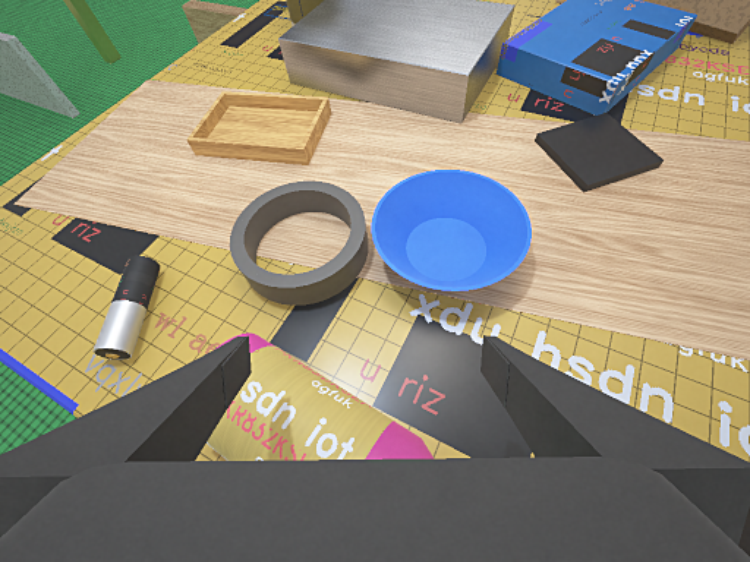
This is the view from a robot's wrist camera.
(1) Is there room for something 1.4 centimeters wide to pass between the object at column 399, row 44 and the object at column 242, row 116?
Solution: Yes
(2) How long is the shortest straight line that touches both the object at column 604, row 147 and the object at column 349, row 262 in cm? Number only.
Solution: 17.1
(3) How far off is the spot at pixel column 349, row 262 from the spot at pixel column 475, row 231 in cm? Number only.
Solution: 9.8
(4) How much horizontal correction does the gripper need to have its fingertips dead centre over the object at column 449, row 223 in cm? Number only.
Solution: 11.8
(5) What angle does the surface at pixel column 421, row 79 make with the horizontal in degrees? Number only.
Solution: 90
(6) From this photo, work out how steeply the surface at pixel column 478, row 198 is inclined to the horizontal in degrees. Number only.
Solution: 52
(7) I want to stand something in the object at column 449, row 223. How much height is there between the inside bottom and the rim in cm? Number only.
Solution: 2.6
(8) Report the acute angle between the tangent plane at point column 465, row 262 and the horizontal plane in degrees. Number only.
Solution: 0
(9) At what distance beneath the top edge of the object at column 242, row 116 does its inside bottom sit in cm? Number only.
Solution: 1.3
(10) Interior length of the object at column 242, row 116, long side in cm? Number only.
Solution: 10.6
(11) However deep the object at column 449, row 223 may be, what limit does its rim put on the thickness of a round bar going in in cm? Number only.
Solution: 9.8
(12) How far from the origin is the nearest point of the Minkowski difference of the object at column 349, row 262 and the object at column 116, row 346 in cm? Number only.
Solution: 5.9
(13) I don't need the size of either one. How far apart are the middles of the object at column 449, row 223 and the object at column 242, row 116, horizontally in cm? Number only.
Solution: 22.0
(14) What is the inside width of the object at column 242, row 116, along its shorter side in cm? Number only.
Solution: 6.9
